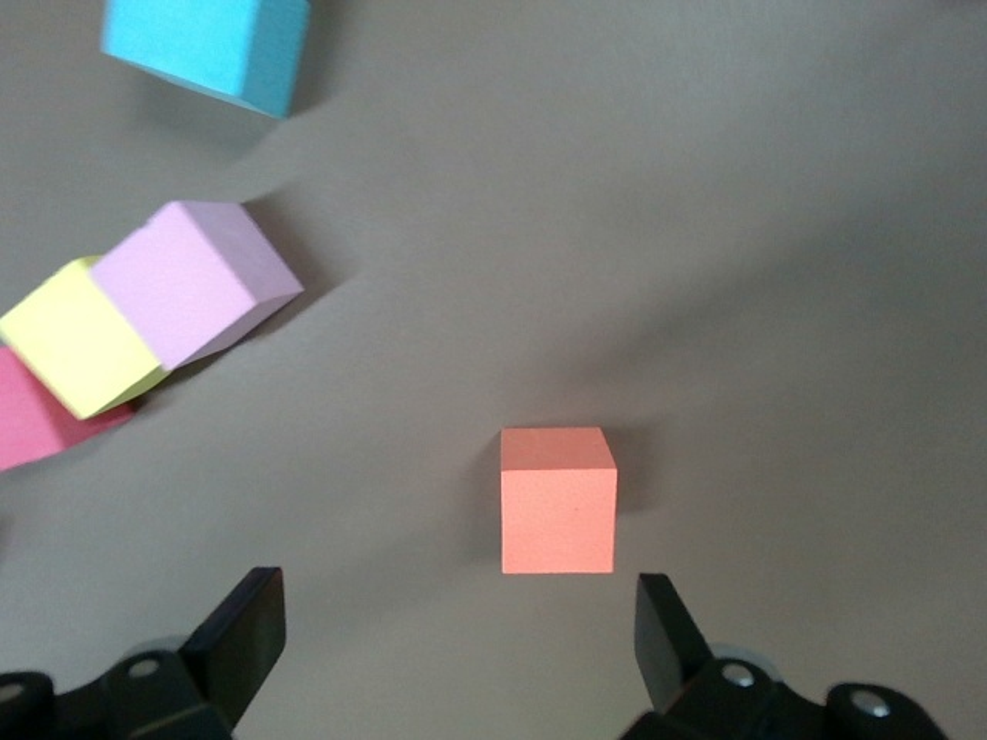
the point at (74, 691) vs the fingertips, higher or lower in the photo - lower
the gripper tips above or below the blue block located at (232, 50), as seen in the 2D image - below
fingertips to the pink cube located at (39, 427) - 27.0 cm
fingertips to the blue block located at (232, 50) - 25.2 cm
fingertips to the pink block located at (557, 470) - 14.6 cm
